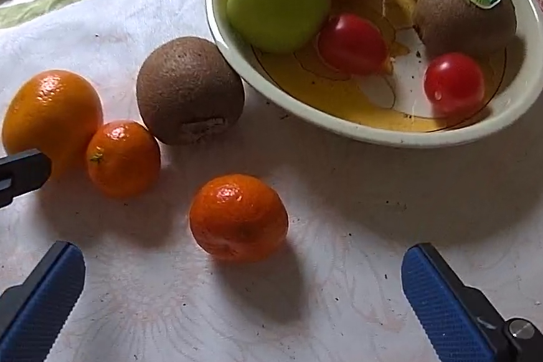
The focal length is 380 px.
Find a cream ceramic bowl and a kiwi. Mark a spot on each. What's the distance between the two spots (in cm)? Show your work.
Cream ceramic bowl: pixel (519, 73), depth ≈ 16.4 cm
Kiwi: pixel (190, 96), depth ≈ 16.6 cm
Difference across the image ≈ 17.3 cm
Depth difference = 16.6 - 16.4 = 0.2 cm
Distance = √(difference across the image² + depth difference²) = √(17.3² + 0.2²) = 17.3 cm
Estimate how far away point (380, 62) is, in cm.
18.0
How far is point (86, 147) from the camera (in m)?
0.176
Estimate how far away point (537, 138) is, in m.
0.166
